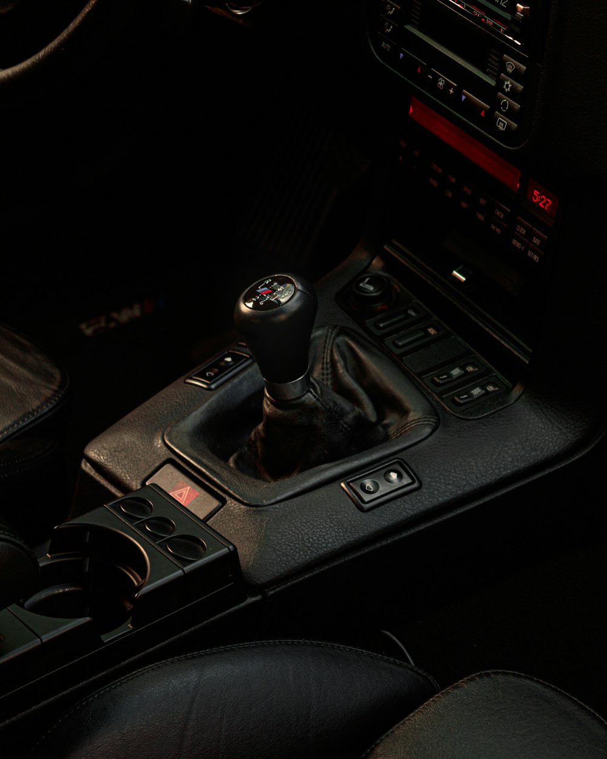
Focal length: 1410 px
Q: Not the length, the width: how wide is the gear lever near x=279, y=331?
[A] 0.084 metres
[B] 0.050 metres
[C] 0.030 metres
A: B
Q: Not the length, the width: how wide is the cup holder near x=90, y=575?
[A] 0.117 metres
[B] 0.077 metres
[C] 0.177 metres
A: B
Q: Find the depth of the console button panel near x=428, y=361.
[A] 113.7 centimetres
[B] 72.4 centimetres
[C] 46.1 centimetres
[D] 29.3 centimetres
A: A
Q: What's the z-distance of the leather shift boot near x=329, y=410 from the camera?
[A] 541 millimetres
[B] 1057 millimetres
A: B
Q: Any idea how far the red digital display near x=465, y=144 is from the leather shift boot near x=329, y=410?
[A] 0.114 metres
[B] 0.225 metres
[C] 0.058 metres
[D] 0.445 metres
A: B
